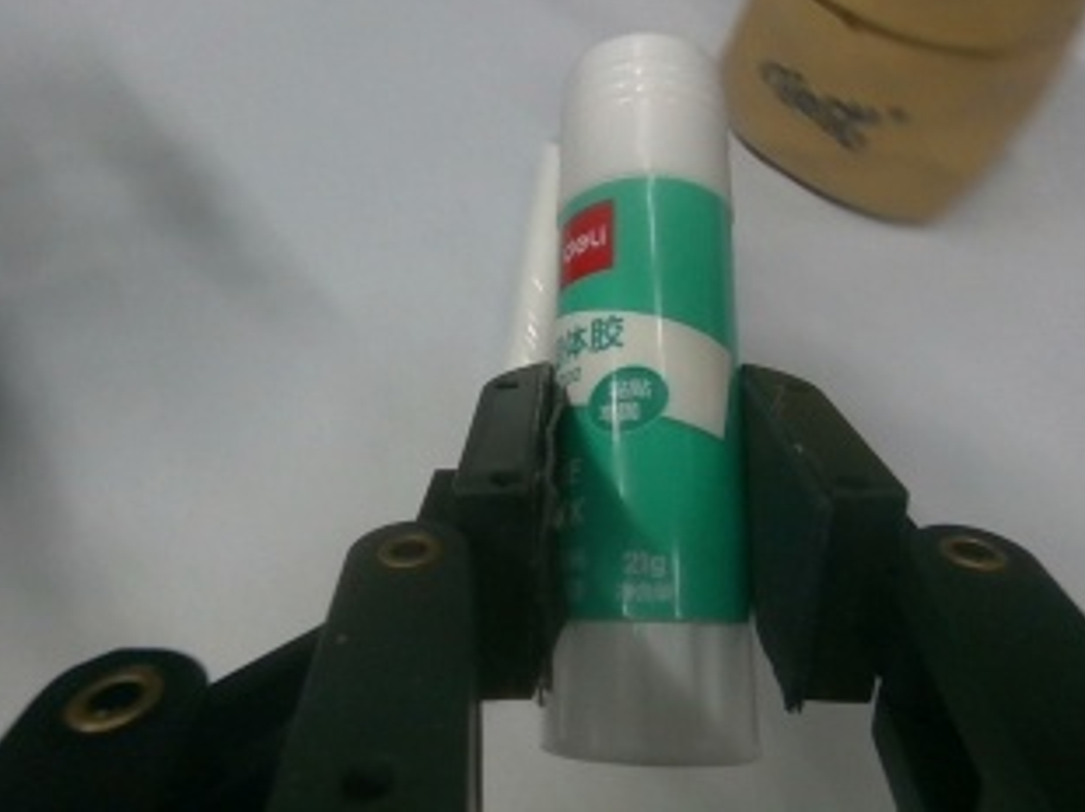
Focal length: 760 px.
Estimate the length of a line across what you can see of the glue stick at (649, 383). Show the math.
Actual size ~ 8.2 cm
Edges: (649, 36), (649, 764)
Size in the image = 764 - 36 = 728 px
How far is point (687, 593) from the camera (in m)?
0.071
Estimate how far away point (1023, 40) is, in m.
0.157
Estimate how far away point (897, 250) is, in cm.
20.5
